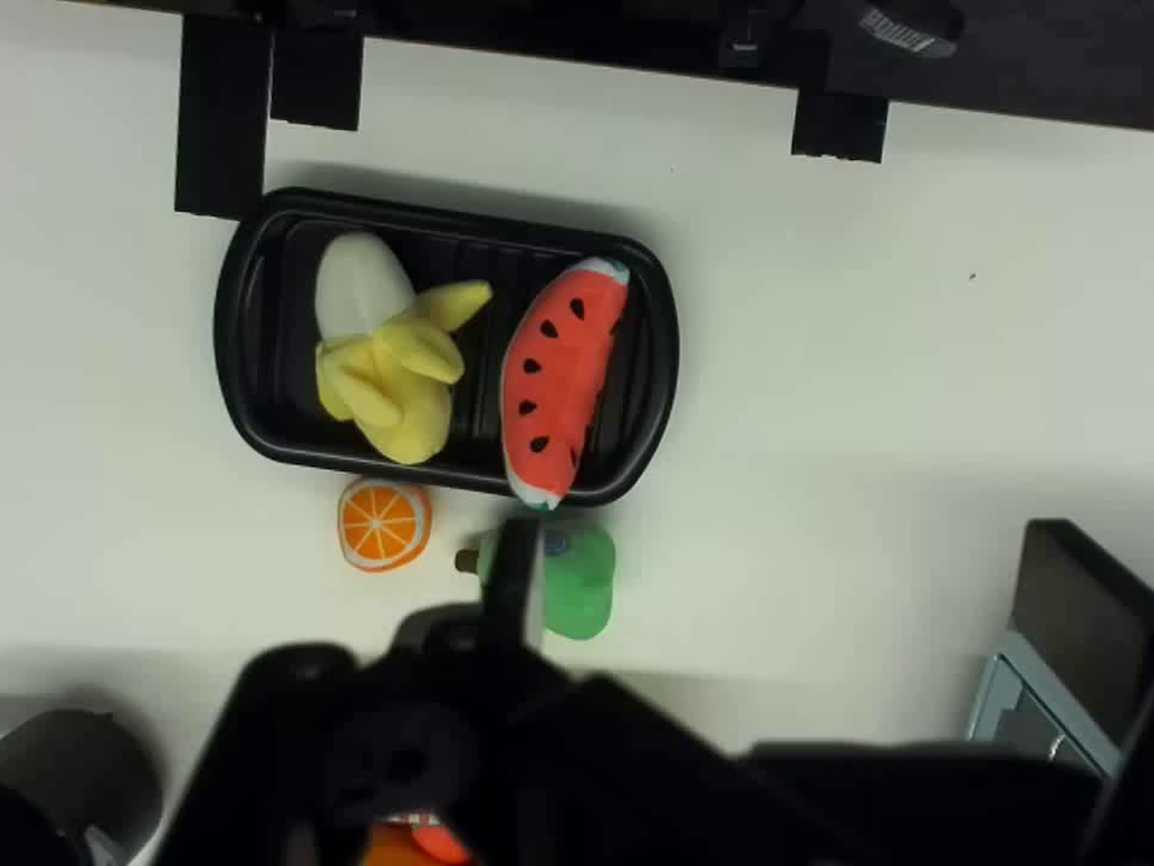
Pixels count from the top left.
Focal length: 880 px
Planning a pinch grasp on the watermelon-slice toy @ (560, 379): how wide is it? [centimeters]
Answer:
5.4
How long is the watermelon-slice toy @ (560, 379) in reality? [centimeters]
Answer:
12.9
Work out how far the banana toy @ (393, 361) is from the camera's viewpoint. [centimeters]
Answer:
46.6
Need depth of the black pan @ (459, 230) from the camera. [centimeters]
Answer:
47.5
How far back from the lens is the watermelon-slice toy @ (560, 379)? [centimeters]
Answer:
46.6
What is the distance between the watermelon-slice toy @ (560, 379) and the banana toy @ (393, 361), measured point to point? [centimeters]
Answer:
8.9
